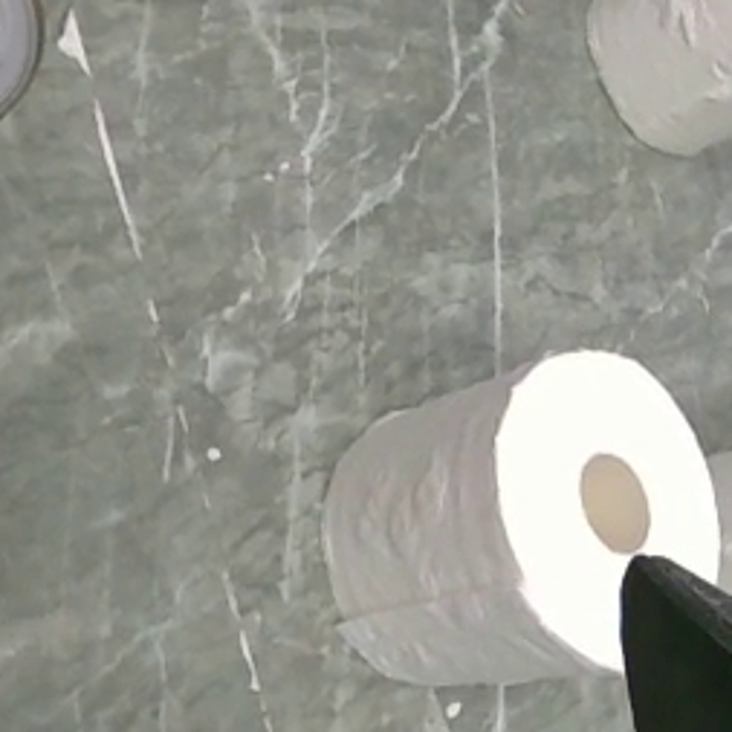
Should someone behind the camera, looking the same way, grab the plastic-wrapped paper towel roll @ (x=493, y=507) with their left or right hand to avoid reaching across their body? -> Right
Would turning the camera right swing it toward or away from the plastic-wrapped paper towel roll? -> Toward
